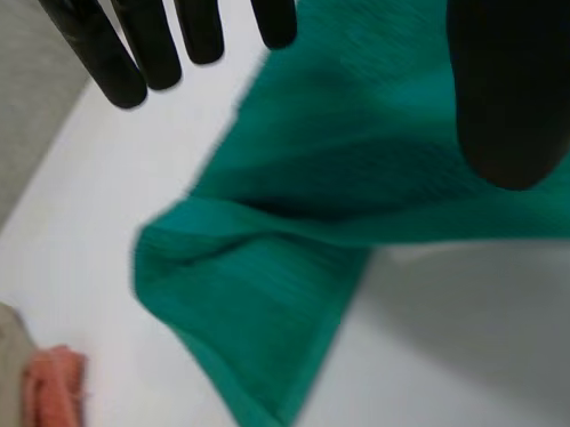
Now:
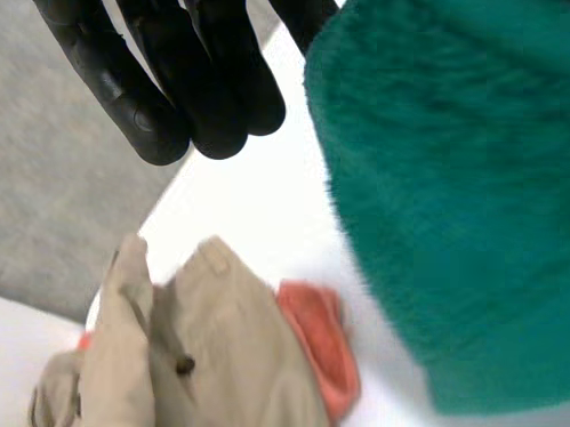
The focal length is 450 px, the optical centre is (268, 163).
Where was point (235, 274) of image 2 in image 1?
[4, 345]
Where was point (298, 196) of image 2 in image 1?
[79, 249]
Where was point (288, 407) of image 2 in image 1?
out of view
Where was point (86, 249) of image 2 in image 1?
out of view
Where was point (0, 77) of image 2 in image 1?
out of view
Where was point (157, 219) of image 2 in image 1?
out of view
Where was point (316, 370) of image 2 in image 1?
out of view
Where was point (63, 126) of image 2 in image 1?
out of view
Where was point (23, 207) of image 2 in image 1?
out of view
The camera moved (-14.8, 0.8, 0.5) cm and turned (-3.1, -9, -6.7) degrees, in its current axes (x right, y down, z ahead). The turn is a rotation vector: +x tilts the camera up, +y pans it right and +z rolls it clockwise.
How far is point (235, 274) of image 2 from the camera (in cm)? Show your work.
In image 1: (4, 345)
Lens distortion: small
Corrected for the turn = (4, 345) rotated by (3.1, 9, 6.7) degrees = (79, 280)
Shift in x = 79 − 235 = -156 px
Pixels from centre = 79 − 268 = -189 px
Depth = (focal length × move right − pixels from centre × move ahead) ÷ shift = (450 × (-14.8) − (-189) × 0.5) ÷ (-156) = (-6660 − (-94.5)) ÷ (-156) = -6565.5 ÷ (-156) = 42.1 cm
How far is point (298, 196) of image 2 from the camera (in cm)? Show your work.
In image 1: (79, 249)
Lens distortion: small
Corrected for the turn = (79, 249) rotated by (3.1, 9, 6.7) degrees = (152, 203)
Shift in x = 152 − 298 = -146 px
Pixels from centre = 152 − 268 = -116 px
Depth = (focal length × move right − pixels from centre × move ahead) ÷ shift = (450 × (-14.8) − (-116) × 0.5) ÷ (-146) = (-6660 − (-58)) ÷ (-146) = -6602 ÷ (-146) = 45.2 cm
